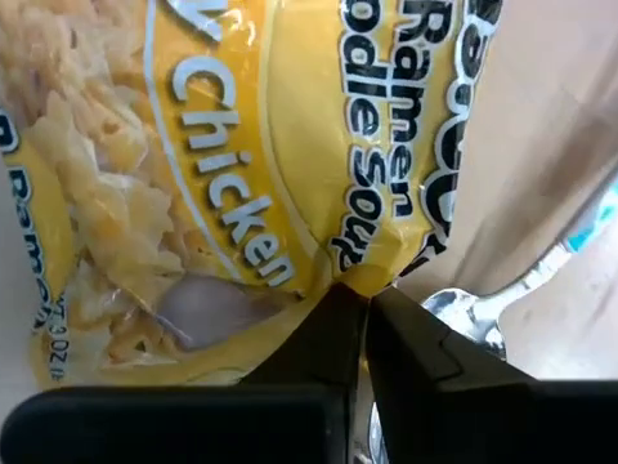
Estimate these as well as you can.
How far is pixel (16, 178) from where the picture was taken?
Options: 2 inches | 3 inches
3 inches
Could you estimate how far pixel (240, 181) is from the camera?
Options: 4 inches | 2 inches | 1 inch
4 inches
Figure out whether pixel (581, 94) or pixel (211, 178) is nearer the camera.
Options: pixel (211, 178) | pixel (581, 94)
pixel (211, 178)
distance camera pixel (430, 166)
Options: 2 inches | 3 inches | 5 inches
3 inches
